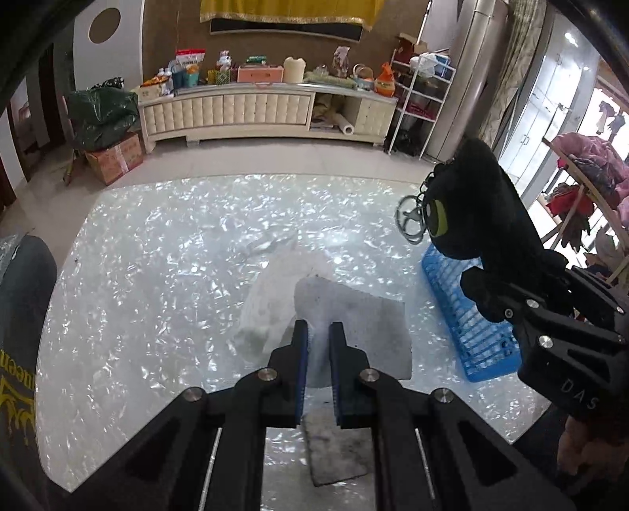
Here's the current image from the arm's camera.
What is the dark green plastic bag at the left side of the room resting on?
A cardboard box

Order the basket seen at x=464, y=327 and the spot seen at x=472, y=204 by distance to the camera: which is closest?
spot seen at x=472, y=204

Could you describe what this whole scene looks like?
A black gripper reaches over a shiny, pearly tabletop with thin pale cloths on it, and a second black device is at the right. A blue plastic basket sits near the right edge of the table. Behind it is a room with a long cream cabinet covered in household items, a white shelf rack and clothes hanging on the right.

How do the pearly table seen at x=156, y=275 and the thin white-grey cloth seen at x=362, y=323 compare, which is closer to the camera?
thin white-grey cloth

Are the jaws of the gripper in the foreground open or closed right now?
Open

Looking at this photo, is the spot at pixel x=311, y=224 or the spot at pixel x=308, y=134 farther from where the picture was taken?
spot at pixel x=308, y=134

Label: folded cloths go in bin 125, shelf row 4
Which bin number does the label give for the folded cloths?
The label says they go in bin 125.

